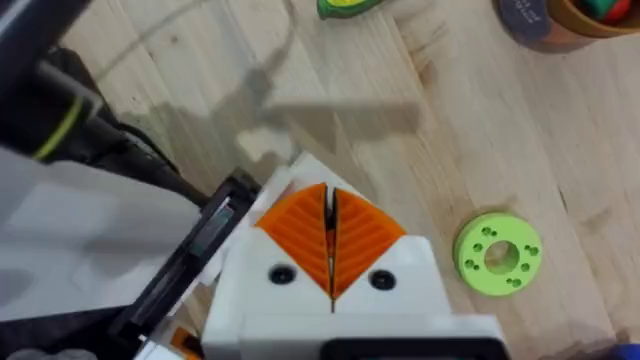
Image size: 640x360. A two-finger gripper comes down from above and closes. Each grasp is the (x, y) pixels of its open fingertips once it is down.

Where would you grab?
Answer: [[496, 249], [527, 212]]

